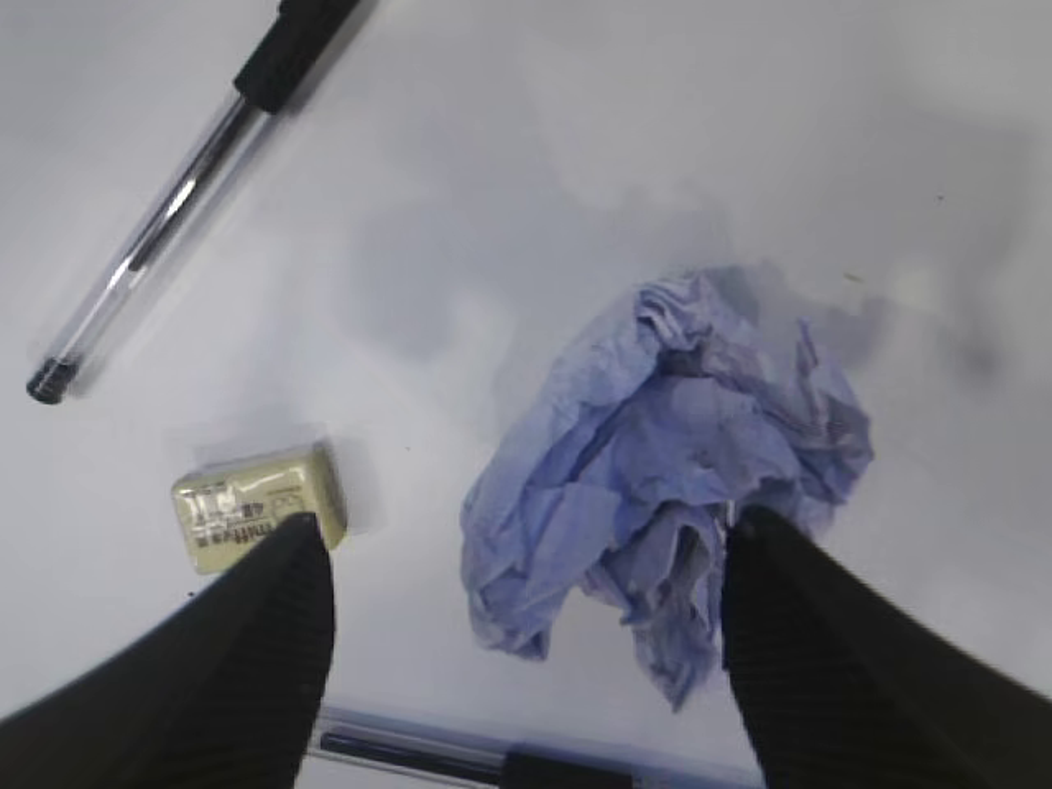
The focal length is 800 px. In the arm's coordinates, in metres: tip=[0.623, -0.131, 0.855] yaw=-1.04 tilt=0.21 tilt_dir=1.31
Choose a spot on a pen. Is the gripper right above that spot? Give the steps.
Pen: pixel (304, 28)
Spot straight below the gripper: (528, 515)
Gap right in the picture ≈ -0.050 m
Gap up in the picture ≈ 0.077 m
Picture right, in the arm's axes = (cos(yaw), sin(yaw)) = (cos(-1.04), sin(-1.04)) = (0.506, -0.862)
Picture up, in the arm's axes = (-sin(yaw), cos(yaw)) = (0.862, 0.506)
Move = gap right · picture right + gap up · picture up = -0.050 · (0.506, -0.862) + 0.077 · (0.862, 0.506) = (0.041, 0.082) m
New position = tip + move = (0.623, -0.131) + (0.041, 0.082) = (0.664, -0.049) m
Distance to move = √(0.041² + 0.082²) = 0.092 m
Lined up (within 0.02 m)? 0.092 ≥ 0.02, so no
